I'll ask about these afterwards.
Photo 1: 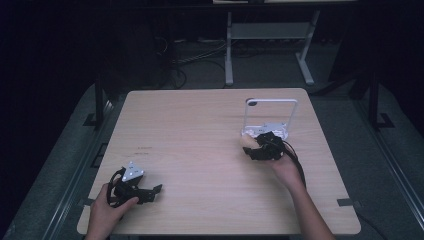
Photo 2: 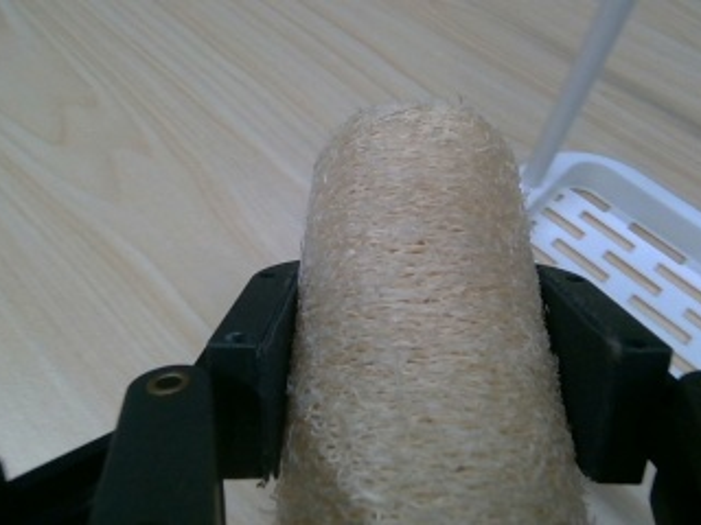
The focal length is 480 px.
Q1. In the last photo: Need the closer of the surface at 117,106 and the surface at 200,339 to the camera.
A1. surface at 200,339

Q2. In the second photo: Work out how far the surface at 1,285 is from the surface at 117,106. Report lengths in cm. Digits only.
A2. 8.9

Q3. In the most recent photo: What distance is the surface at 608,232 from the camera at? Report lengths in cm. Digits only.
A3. 17.1

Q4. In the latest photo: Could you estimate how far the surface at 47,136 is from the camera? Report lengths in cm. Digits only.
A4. 20.0

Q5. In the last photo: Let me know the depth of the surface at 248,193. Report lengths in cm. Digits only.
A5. 18.5

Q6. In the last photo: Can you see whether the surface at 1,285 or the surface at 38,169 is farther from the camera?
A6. surface at 38,169

